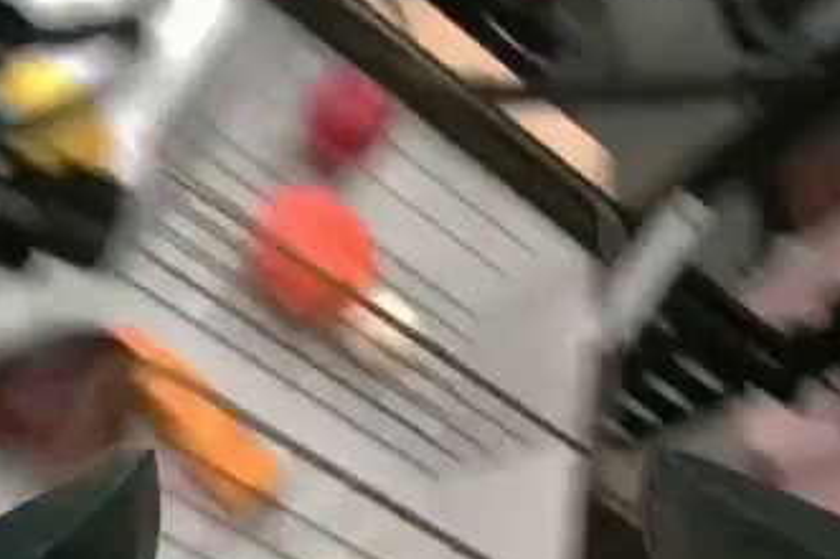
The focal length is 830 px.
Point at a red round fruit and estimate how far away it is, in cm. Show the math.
Location: (348, 107)
Endpoints: (308, 152), (375, 85)
Span in the image = √((375 − 308)² + (152 − 85)²) = 95 px
Physical span ≈ 6.6 cm
Distance = focal length × physical span ÷ span in the image = 830 × 6.6 ÷ 95 = 57.7 cm
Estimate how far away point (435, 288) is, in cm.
62.5
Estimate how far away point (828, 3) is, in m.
3.654
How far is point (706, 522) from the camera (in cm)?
8.9
